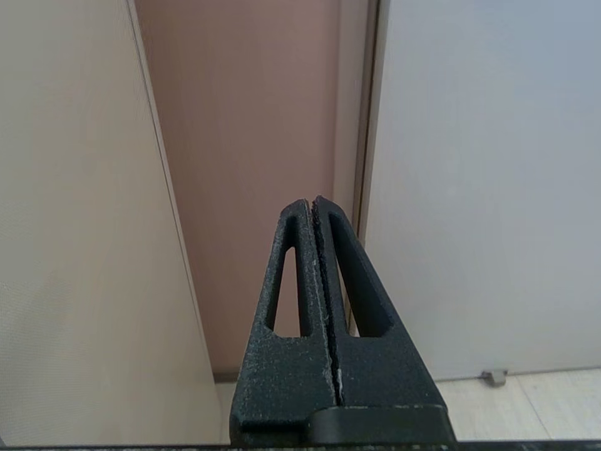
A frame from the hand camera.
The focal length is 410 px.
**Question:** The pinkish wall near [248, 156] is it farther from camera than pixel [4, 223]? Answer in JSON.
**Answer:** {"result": true}

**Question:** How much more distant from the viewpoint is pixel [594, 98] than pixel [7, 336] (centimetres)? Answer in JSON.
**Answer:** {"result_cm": 34.1}

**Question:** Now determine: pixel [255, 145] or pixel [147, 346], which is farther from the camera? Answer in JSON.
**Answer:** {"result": "pixel [255, 145]"}

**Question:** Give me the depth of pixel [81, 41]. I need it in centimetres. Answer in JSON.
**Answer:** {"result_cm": 30.9}

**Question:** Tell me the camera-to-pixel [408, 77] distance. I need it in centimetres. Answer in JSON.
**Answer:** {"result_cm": 52.4}

